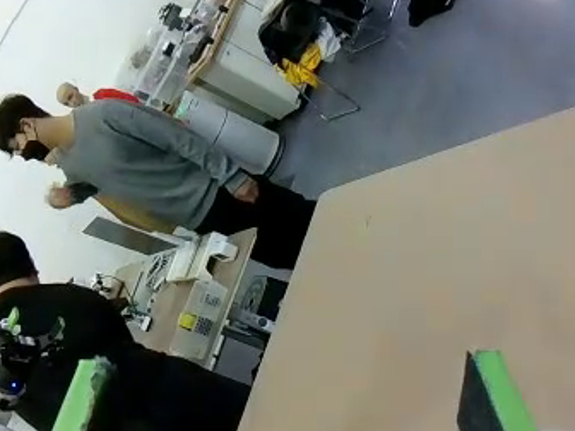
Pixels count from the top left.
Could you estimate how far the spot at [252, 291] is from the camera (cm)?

The spot at [252, 291] sits about 276.9 centimeters away.

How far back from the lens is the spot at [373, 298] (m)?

Estimated at 0.991 meters.

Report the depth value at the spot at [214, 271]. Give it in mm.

Maybe 2295 millimeters.

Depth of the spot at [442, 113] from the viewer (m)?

Approximately 2.784 meters.

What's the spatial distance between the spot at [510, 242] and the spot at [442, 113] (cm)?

213.8 centimeters or so.

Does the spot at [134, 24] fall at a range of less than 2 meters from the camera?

nope

